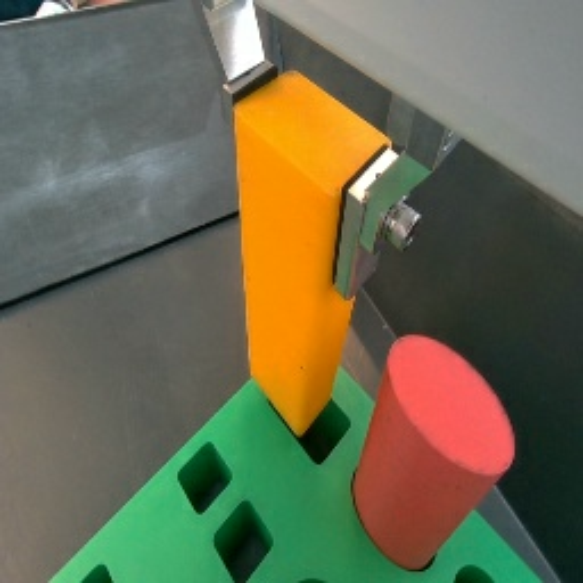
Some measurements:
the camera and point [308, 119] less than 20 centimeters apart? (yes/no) Yes.
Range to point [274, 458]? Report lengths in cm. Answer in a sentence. Looking through the camera, point [274, 458] is about 23.2 centimeters away.
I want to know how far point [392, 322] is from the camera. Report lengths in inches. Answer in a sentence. Measured from the camera, point [392, 322] is 13.6 inches away.
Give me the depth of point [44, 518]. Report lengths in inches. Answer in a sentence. The distance between the lens and point [44, 518] is 10.2 inches.
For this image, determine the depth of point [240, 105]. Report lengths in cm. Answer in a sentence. The range from the camera to point [240, 105] is 13.0 centimeters.
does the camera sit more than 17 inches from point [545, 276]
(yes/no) No.
